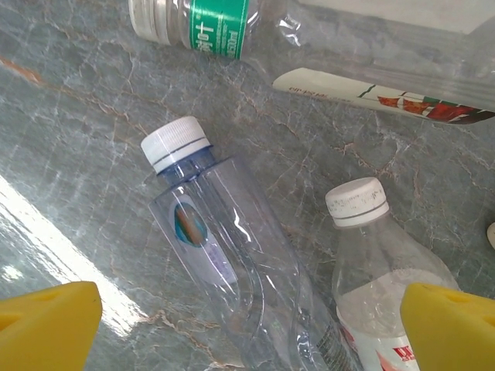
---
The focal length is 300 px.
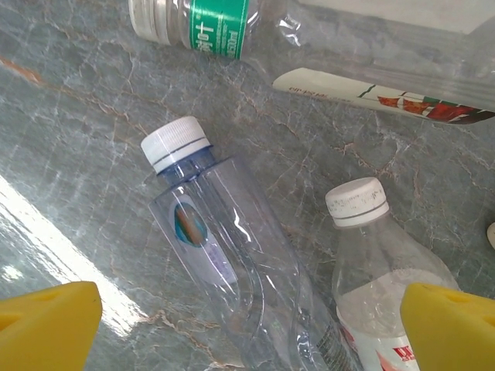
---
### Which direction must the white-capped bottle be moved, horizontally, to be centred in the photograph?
left

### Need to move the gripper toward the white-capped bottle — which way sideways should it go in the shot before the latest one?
right

